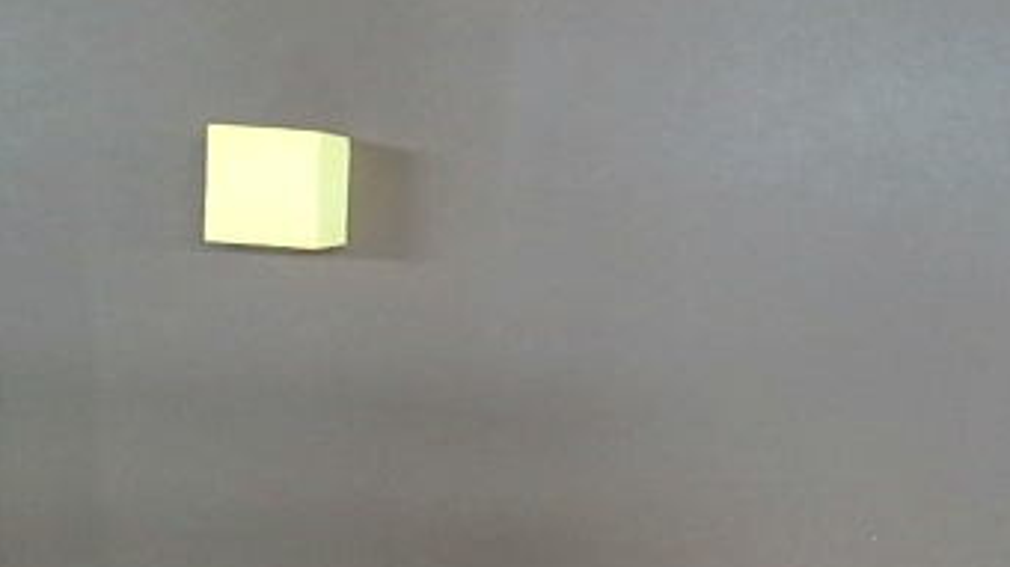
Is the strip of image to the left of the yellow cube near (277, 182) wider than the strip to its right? no
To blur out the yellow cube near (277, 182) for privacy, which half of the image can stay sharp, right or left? right
